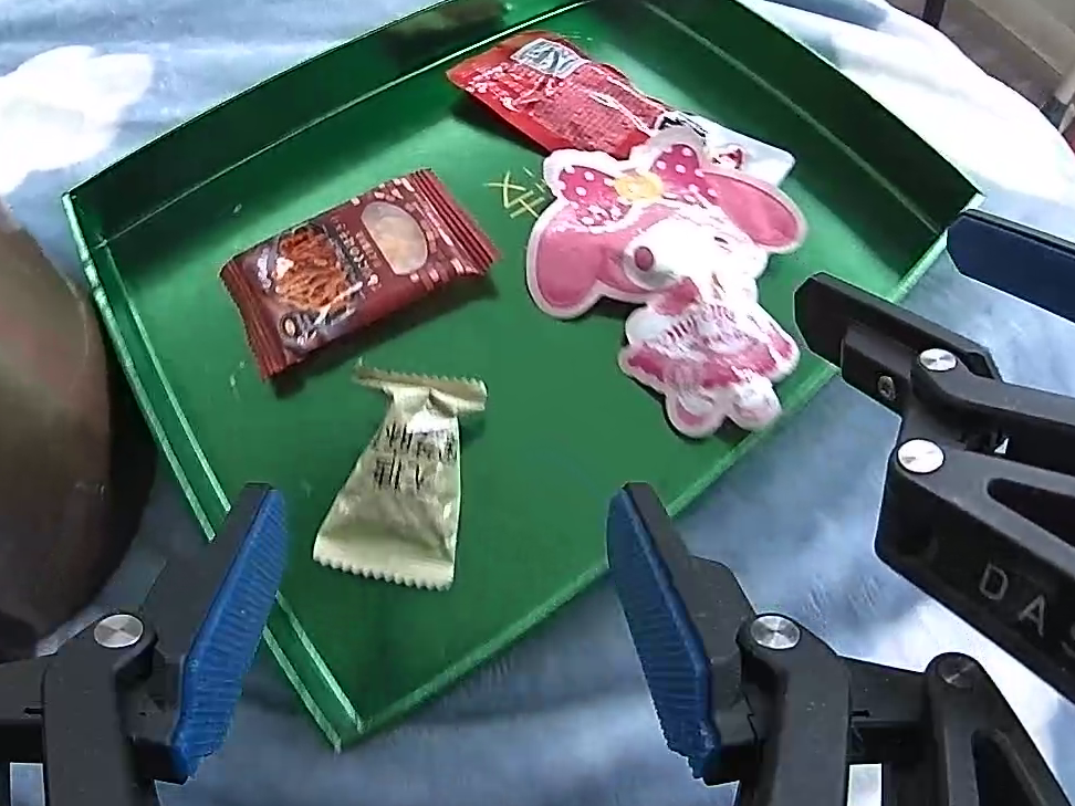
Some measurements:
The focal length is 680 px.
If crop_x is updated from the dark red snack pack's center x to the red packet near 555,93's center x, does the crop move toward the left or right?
Right.
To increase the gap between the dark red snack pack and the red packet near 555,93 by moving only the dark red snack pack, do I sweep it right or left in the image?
Left.
